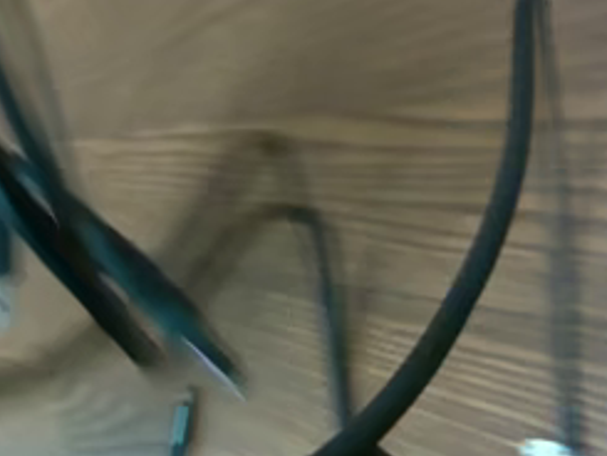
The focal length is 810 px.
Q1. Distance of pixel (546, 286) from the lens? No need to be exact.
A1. About 29 centimetres

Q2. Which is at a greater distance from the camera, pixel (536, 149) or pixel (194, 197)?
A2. Pixel (194, 197)

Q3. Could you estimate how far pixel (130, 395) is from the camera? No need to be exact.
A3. About 48 centimetres

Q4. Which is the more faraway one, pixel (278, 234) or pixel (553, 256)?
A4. Pixel (278, 234)

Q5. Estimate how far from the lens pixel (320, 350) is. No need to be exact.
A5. About 36 centimetres

